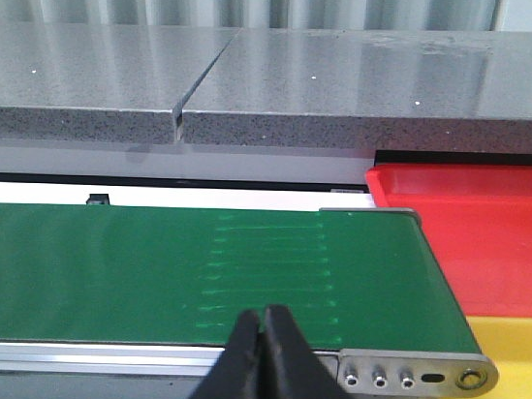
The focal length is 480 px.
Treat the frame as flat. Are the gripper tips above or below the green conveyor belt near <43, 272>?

Below.

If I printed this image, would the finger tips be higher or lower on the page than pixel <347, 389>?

Higher.

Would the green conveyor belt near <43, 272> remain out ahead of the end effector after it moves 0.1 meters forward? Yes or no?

Yes.

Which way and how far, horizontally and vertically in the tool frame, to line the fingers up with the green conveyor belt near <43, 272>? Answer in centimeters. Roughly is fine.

Left by 14 centimeters, down by 7 centimeters.

